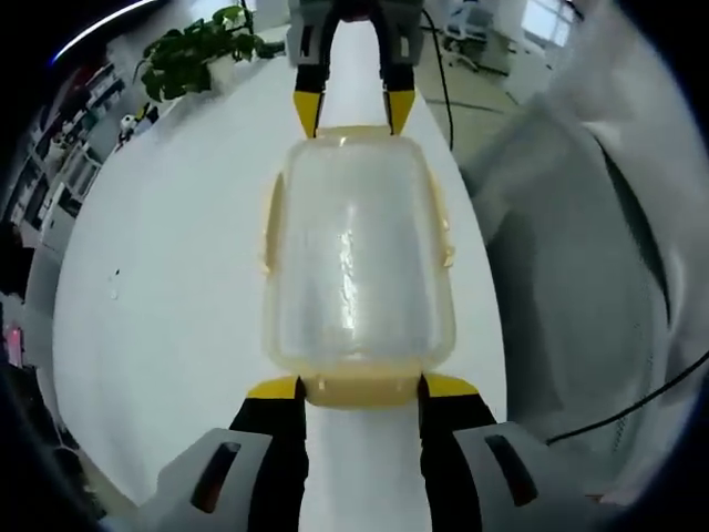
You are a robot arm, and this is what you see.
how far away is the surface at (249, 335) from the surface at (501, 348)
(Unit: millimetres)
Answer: Around 271 millimetres, point to point.
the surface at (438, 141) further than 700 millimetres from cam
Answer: nope
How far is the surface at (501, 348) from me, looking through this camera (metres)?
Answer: Roughly 0.21 metres from the viewpoint.
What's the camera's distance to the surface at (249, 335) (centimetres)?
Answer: Maybe 22 centimetres.
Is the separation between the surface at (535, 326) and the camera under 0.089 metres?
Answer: nope
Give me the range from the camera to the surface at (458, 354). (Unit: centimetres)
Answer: Roughly 21 centimetres.
